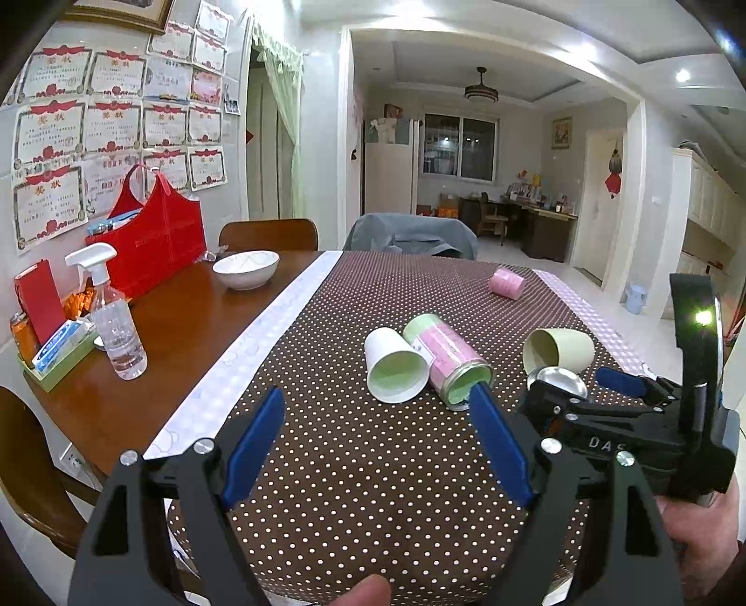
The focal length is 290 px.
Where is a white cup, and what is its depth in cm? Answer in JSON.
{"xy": [397, 371], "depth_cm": 33.4}
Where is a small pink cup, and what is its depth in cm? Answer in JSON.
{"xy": [506, 283], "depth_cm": 58.6}
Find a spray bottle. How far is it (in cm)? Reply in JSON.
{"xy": [135, 365], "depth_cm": 33.0}
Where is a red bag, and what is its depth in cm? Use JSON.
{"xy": [164, 238], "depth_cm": 65.7}
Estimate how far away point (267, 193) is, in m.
2.170
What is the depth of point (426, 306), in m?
0.565
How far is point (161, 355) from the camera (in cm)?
38.1
